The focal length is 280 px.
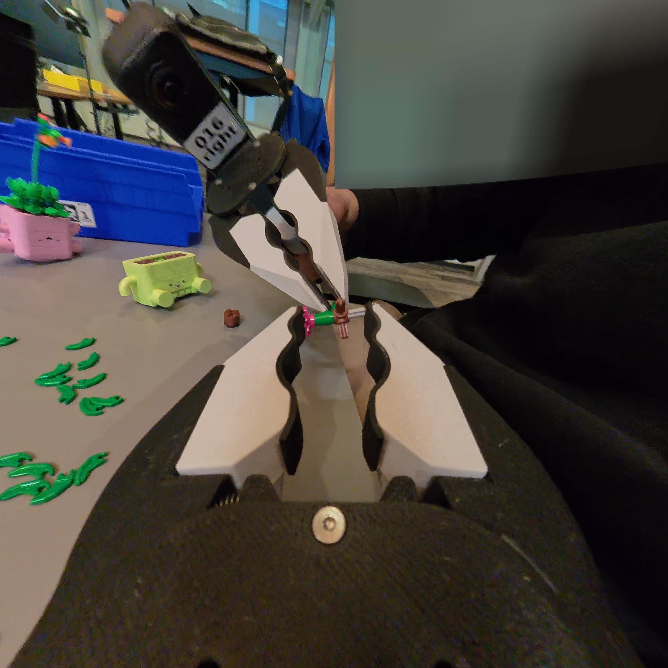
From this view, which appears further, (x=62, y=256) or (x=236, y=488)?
(x=62, y=256)

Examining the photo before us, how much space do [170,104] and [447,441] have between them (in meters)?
0.228

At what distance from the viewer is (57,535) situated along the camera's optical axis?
13.3cm

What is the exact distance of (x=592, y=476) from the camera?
13.4 centimetres

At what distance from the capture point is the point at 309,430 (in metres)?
0.213

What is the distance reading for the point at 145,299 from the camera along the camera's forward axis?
283 mm

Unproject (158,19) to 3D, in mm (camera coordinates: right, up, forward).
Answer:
(-86, 154, 138)

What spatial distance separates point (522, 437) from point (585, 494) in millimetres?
35

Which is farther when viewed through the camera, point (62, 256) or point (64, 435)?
point (62, 256)

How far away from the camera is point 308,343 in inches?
11.96

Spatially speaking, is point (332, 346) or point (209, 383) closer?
point (209, 383)

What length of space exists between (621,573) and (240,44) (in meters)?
1.779

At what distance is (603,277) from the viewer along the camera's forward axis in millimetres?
151

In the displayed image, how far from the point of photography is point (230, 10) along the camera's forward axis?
15.762 ft

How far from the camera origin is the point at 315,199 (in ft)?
0.551

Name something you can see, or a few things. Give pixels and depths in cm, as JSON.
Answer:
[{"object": "small flower stem", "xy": [325, 318], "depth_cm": 14.1}, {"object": "plant", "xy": [39, 235], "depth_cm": 29.4}, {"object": "lime pot", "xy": [162, 276], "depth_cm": 28.4}, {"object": "blue bin", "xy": [126, 195], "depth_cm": 36.5}, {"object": "loose brown stud", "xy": [232, 318], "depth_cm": 28.6}]

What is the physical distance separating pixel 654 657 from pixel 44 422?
33.9 cm

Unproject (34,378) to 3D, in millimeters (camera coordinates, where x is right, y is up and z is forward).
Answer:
(-210, -31, 196)
